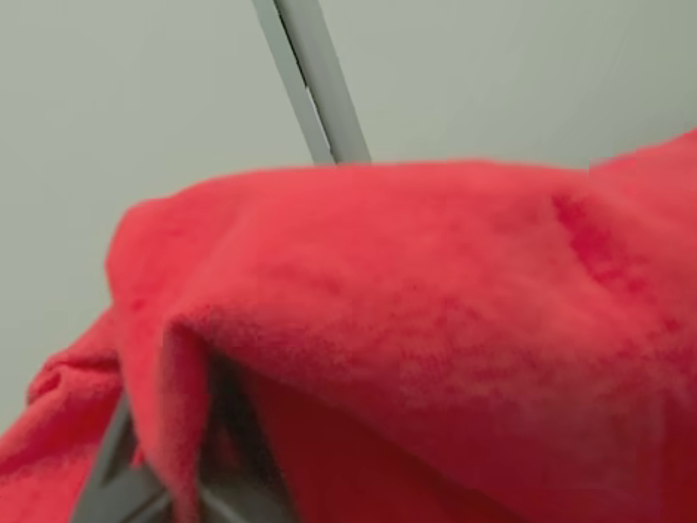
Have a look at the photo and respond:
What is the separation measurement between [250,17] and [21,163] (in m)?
0.281

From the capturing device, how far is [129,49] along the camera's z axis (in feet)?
1.996

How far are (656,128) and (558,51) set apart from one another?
287 mm

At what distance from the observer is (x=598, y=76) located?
1157 millimetres

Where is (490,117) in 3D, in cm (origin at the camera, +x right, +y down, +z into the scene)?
(16.4, -17.2, 97.6)

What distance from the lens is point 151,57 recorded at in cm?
62.6

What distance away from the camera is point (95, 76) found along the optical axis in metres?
0.583

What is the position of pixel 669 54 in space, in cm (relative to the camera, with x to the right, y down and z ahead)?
(48.2, -31.6, 130.7)

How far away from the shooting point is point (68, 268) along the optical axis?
0.561 m

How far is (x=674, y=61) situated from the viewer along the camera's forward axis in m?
1.322

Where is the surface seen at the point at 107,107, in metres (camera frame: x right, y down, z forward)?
(-0.197, -0.130, 0.591)

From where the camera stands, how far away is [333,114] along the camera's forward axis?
791 mm

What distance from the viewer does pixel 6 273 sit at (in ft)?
1.705

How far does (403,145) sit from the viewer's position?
86.3 centimetres
